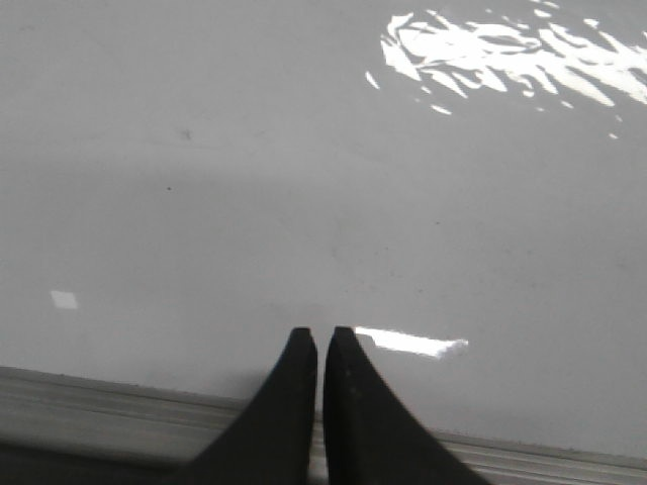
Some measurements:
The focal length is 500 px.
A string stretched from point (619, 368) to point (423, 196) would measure 7 cm.
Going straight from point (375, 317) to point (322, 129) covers 6 cm.
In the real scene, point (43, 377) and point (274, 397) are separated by 9 cm, point to point.
